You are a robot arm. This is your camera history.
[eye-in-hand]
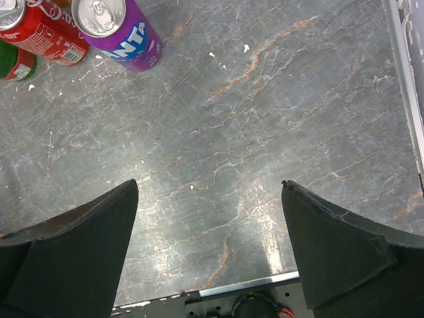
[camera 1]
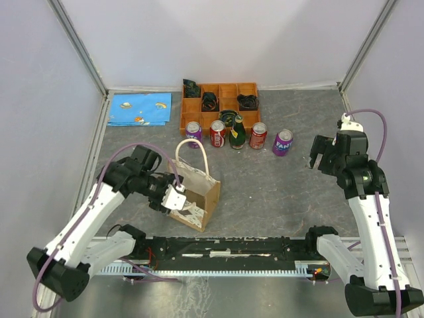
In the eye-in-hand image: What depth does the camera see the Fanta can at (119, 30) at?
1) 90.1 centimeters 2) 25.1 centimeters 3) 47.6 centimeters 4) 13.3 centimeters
2
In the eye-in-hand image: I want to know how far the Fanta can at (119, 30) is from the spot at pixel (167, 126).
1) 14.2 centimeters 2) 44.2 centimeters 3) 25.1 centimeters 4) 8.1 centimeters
1
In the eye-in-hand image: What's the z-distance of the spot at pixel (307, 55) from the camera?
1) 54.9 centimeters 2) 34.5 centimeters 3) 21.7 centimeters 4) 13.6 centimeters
2
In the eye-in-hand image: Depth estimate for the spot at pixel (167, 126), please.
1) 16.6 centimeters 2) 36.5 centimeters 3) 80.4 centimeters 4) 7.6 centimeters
2
